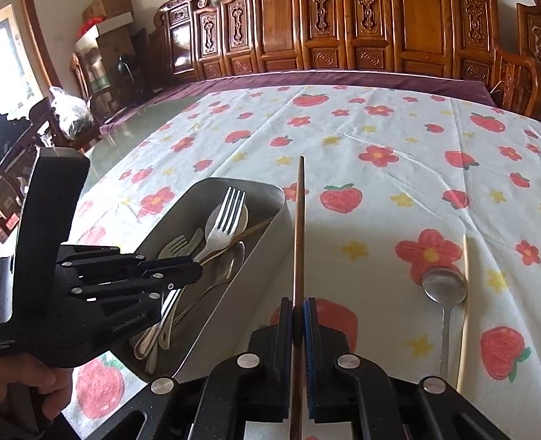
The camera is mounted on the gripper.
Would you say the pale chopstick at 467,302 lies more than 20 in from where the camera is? no
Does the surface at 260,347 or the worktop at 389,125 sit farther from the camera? the worktop at 389,125
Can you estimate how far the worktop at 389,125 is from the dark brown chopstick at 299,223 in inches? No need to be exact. about 14 in
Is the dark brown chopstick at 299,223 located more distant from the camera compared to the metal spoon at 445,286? no
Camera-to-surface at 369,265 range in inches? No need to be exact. about 9 in
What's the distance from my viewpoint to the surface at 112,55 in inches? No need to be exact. about 57 in
